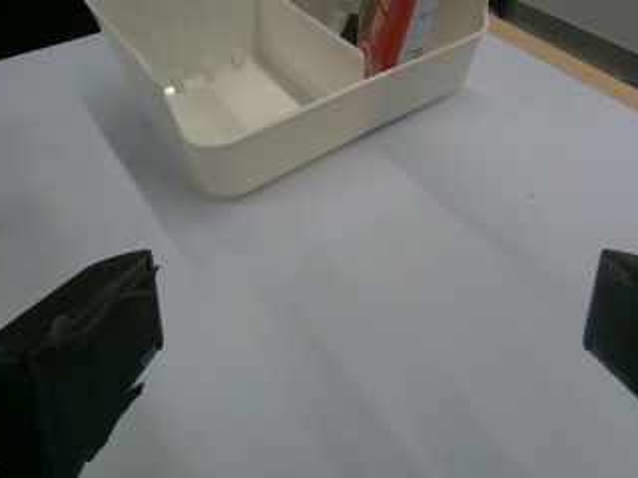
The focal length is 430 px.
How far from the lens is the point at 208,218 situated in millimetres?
258

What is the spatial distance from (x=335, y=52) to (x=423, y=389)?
19.9 cm

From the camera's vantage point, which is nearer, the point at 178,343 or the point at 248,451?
the point at 248,451

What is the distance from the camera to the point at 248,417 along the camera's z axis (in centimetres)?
19.2

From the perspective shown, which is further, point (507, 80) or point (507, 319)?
point (507, 80)

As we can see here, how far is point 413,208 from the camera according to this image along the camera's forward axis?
10.18 inches

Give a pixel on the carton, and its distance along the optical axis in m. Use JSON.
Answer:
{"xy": [387, 30], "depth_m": 0.250}

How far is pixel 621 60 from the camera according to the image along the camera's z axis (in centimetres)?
140.7

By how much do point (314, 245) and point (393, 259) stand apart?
0.148 feet

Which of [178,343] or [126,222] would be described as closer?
[178,343]

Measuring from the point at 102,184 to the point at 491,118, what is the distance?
26.6 cm

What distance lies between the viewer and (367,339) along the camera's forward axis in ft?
0.692

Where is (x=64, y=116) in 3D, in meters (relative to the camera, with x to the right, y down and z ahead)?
(-0.182, -0.088, 0.316)

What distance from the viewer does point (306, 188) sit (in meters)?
0.270

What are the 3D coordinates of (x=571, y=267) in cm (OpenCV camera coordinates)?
(13.8, 1.6, 23.1)

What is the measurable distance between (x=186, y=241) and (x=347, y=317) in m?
0.102

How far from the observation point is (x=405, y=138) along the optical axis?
29.5 centimetres

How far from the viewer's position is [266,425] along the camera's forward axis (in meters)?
0.190
